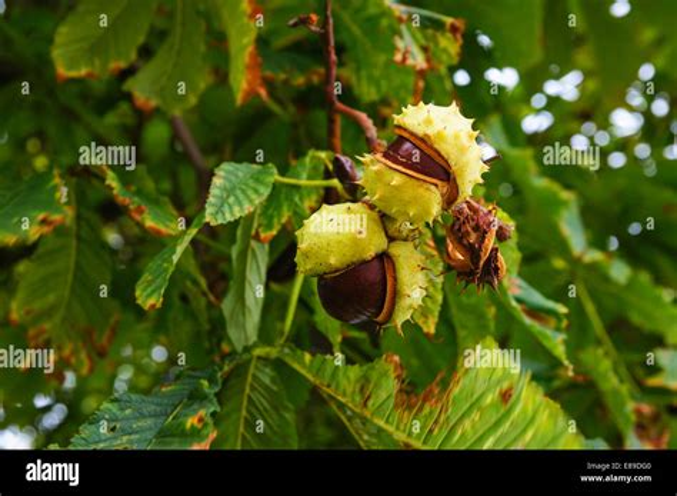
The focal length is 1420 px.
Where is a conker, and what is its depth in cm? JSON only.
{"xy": [424, 165], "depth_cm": 60.5}
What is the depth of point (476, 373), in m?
0.684
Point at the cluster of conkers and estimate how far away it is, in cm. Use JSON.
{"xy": [396, 220], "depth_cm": 61.7}
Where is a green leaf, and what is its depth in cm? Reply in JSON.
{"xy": [437, 413], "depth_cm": 67.0}
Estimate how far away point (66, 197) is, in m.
0.769
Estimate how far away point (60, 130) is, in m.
0.977
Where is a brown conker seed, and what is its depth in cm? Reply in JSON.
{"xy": [360, 292], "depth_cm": 61.4}
